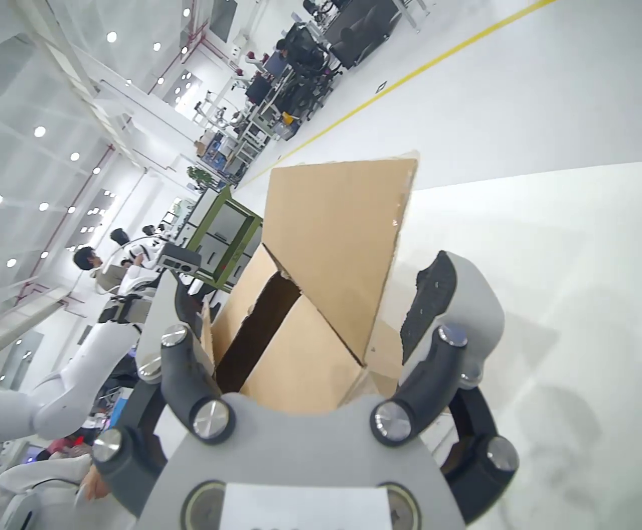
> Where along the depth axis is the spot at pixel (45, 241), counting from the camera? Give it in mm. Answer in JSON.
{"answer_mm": 4719}
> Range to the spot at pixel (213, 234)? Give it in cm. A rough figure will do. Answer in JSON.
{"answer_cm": 191}
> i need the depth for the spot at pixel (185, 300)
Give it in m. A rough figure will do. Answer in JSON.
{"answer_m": 0.10}
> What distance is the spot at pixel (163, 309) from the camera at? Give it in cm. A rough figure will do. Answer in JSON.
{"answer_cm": 9}
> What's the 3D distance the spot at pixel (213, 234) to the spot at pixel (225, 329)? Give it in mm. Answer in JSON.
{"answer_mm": 1737}
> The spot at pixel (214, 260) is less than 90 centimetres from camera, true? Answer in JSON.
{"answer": false}
